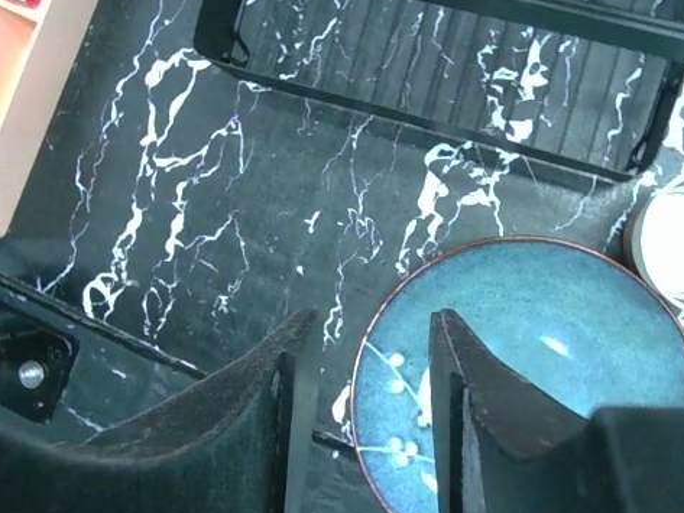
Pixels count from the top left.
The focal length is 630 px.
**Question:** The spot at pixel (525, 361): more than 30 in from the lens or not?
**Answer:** nope

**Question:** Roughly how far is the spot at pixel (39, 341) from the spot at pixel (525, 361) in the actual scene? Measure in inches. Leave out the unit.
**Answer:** 13.9

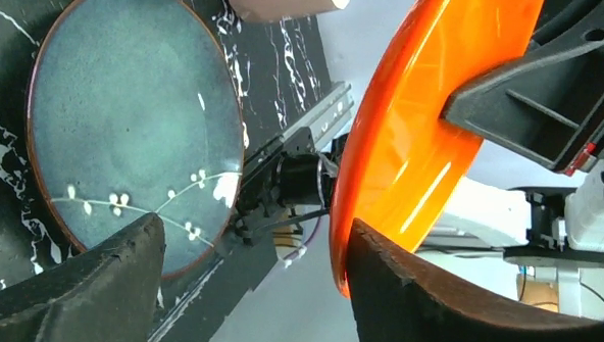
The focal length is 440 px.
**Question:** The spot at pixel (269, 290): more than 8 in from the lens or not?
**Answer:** yep

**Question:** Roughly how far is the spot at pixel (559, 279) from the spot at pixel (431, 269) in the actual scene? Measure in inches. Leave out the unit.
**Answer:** 30.0

